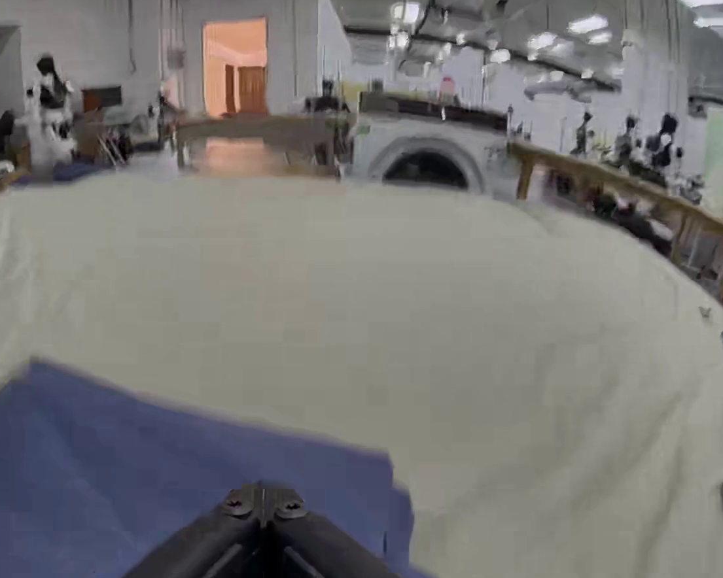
Query: What's the camera depth reading for the shirt seen at (x=110, y=484)? Report lengths in cm. Answer in JSON.
Result: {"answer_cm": 14.1}
Query: nearer the camera? the spot at (x=203, y=301) or the spot at (x=20, y=142)
Answer in JSON.
Result: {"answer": "spot at (x=203, y=301)"}
Query: What is the distance between the camera and the spot at (x=85, y=91)? Report lengths in cm. Answer in JSON.
Result: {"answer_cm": 360.8}
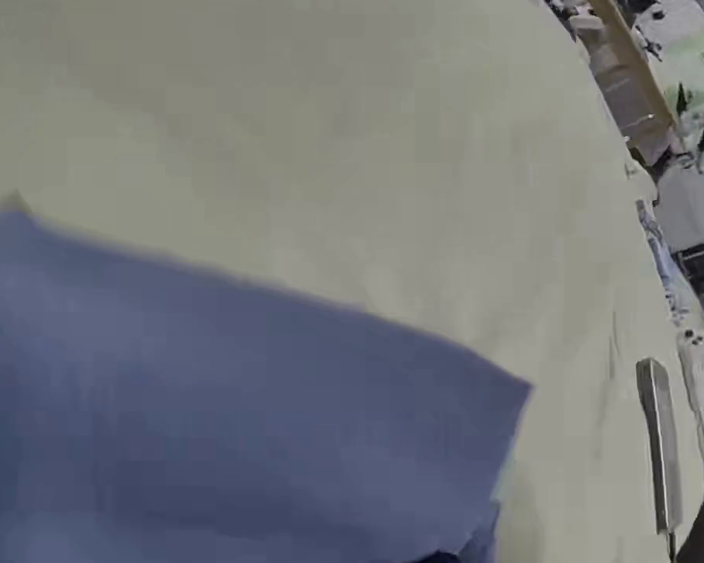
Query: What's the camera depth reading for the spot at (x=151, y=73)? Report lengths in cm. Answer in JSON.
Result: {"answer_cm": 11.2}
Query: nearer the camera? the spot at (x=668, y=337) or the spot at (x=269, y=215)
Answer in JSON.
Result: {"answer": "spot at (x=269, y=215)"}
Query: What is the distance between the camera and the spot at (x=483, y=367)? Report lengths in cm. Answer in JSON.
Result: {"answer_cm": 16.7}
